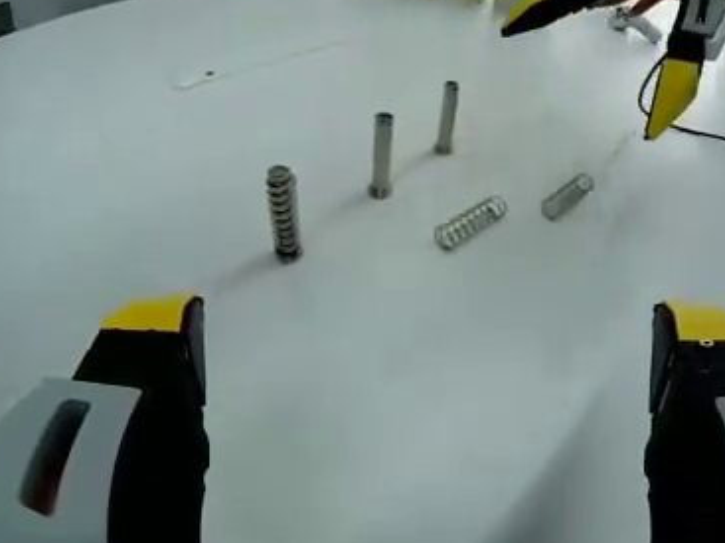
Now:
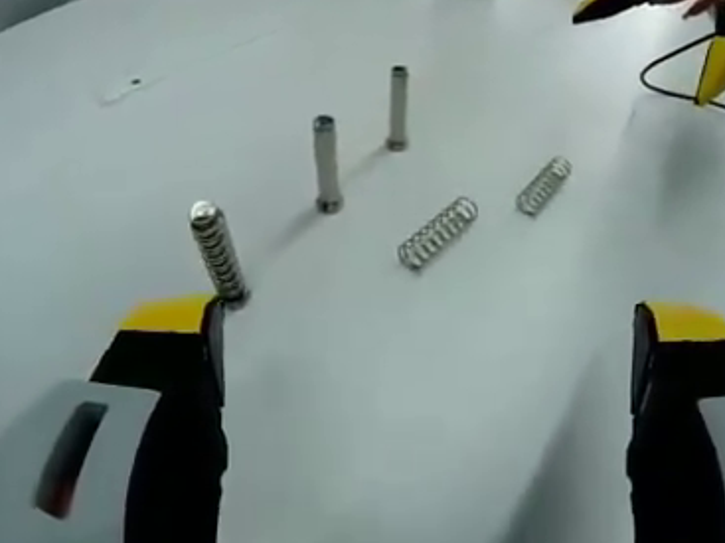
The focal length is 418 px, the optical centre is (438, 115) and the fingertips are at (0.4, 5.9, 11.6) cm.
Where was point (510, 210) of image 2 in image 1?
[535, 212]
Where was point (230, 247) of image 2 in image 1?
[294, 208]
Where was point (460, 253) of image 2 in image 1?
[489, 244]
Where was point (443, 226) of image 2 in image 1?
[475, 216]
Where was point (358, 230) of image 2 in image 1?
[402, 215]
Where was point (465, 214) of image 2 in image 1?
[495, 210]
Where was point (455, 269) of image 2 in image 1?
[484, 258]
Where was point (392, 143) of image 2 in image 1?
[439, 148]
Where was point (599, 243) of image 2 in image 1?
[611, 248]
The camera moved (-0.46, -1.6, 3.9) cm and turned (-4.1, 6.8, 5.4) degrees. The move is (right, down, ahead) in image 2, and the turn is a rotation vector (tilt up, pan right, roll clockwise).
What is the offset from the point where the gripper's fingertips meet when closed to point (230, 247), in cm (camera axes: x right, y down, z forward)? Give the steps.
Same point in image 1: (294, 208)
Lens distortion: too large to triangulate
Depth by eye ≈ 15.7 cm
Right of the camera ≈ -8.9 cm
Down from the camera ≈ 5.7 cm
From the fingertips = (right, down, depth) - fingertips = (-8.9, 5.7, 15.7) - (0.4, 5.9, 11.6) = (-9.3, -0.2, 4.1) cm
Would the fingertips close on that exact spot? no
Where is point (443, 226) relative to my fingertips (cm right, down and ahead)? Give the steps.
Same point in image 1: (475, 216)
Lens distortion: small
With the camera's turn undone = (475, 216) rotated by (4.1, -6.8, -5.4) degrees = (433, 183)
Disparity in y = 183 - 226 = -43 px
Pixels from centre = 183 - 115 = 68 px
Depth = (focal length × move down - pixels from centre × move ahead) / disparity = (418 × (-1.6) - 68 × 3.9) / (-43) = (-668.8 - 265.2) / (-43) = -934 / (-43) = 21.7 cm
Right of the camera = (x - centre x) × depth / focal length = (443 - 438) × 21.7 / 418 = 0.3 cm
Down from the camera = (y - centre y) × depth / focal length = (226 - 115) × 21.7 / 418 = 5.8 cm
From the fingertips = (right, down, depth) - fingertips = (0.3, 5.8, 21.7) - (0.4, 5.9, 11.6) = (-0.1, -0.1, 10.1) cm
Would the fingertips close on that exact spot? no
